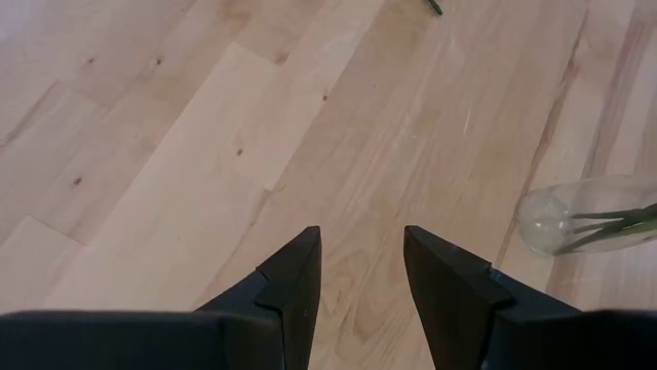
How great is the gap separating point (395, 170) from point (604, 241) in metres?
0.16

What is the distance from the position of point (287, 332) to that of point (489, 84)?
31.9 centimetres

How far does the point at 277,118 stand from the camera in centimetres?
27.6

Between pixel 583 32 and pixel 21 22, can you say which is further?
pixel 583 32

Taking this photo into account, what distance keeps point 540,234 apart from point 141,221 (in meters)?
0.32

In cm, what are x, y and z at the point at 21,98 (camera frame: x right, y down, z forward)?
(-23.7, -6.9, 25.1)

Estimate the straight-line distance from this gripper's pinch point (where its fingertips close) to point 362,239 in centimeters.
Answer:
15.7

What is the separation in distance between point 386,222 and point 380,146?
65 millimetres

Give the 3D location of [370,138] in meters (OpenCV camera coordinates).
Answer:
(0.033, -0.043, 0.283)

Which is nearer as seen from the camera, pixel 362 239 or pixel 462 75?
pixel 362 239

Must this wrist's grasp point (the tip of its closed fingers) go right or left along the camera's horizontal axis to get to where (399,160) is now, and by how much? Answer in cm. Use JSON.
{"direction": "right", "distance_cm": 4.8}

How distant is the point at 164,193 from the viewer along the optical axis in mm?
251

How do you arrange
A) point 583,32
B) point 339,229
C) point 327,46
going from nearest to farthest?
point 339,229, point 327,46, point 583,32

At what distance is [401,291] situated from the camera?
25.9 centimetres

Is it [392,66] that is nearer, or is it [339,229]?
[339,229]

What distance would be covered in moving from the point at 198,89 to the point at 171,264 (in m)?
0.14

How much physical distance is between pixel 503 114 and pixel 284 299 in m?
0.31

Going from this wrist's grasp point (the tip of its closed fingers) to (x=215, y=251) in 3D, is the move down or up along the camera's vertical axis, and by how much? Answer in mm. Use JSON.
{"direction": "down", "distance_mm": 28}

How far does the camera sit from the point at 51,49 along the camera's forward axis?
26.2cm

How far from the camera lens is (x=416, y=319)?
10.09 inches

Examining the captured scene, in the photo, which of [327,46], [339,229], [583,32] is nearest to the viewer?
[339,229]

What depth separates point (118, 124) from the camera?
0.26 metres

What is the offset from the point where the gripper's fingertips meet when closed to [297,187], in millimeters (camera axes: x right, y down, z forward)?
(-37, -20, 156)

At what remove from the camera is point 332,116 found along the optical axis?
28.3 centimetres

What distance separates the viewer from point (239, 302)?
6.1cm

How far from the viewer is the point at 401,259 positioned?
26.5cm

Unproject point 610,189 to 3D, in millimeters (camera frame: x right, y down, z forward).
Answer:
(259, 1, 305)
